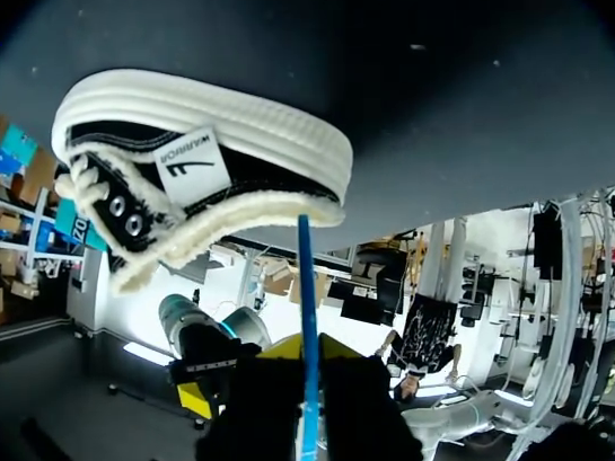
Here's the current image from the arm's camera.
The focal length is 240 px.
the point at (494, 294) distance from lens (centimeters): 294.8
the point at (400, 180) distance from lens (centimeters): 17.0
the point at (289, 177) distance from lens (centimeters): 12.6
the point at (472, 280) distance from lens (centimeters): 281.8
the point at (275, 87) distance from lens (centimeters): 10.6
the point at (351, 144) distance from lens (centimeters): 14.4
